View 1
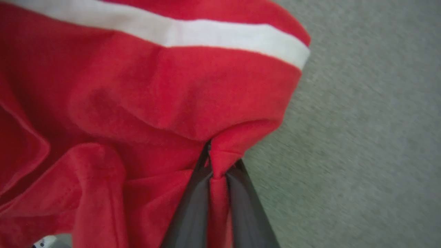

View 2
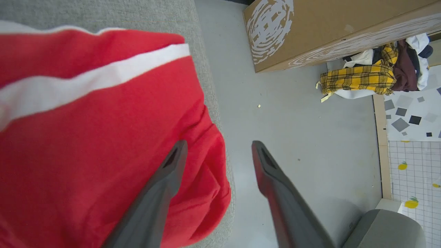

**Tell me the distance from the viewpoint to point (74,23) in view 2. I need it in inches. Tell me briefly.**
Approximately 4.5 inches.

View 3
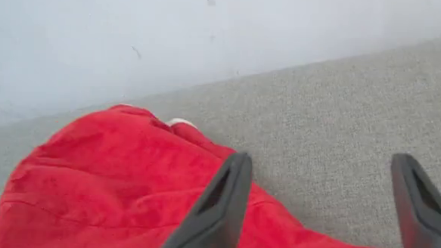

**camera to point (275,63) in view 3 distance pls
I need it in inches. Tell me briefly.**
20.9 inches from the camera.

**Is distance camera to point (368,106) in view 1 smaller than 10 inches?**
Yes

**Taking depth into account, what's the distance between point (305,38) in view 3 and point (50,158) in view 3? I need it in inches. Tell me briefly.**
Roughly 13.1 inches in a straight line.

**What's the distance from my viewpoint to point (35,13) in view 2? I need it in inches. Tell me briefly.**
Roughly 4.0 inches from the viewpoint.

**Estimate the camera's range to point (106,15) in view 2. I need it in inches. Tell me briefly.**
Close to 5.0 inches.

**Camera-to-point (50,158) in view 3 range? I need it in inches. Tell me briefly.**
I'd estimate 11.7 inches.

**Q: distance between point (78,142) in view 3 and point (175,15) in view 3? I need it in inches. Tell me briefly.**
Estimated: 9.9 inches.

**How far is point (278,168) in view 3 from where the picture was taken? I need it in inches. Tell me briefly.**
It's about 11.3 inches away.

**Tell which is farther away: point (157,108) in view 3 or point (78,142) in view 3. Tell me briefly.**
Point (157,108) in view 3, it's more distant.

